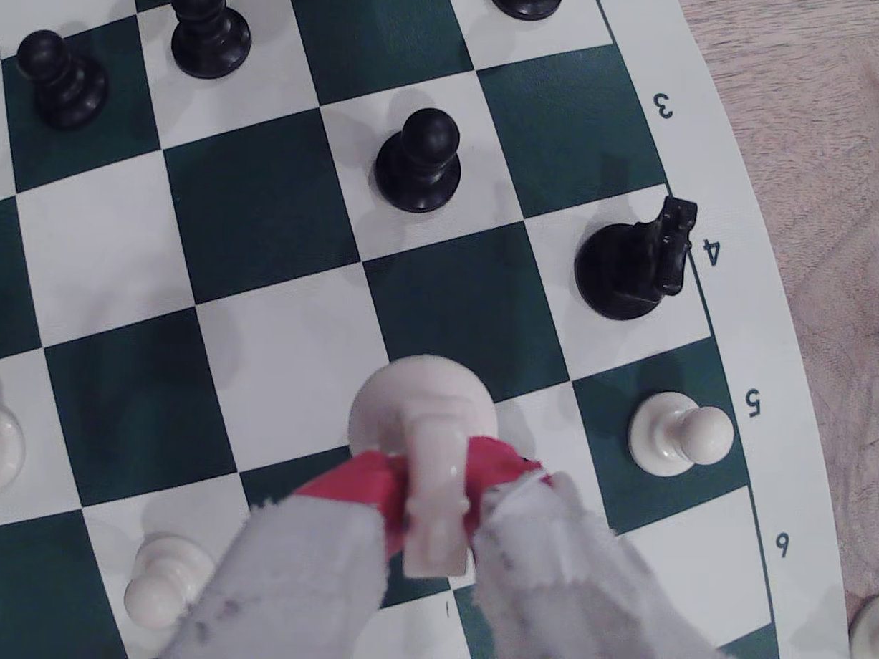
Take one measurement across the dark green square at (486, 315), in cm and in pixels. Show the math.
Physical size ≈ 3.7 cm
Endpoints: (385, 344), (546, 299)
Size in pixels = sqrt((546 - 385)^2 + (344 - 299)^2) = 167 px
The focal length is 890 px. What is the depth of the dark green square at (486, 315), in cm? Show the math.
Depth = focal length * physical size / size in pixels = 890 * 3.7 / 167 = 19.7 cm
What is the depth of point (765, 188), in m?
0.200
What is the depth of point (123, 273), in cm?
19.0
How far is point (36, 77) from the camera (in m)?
0.171
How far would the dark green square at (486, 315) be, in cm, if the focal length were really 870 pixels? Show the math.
Depth = focal length * physical size / size in pixels = 870 * 3.7 / 167 = 19.3 cm
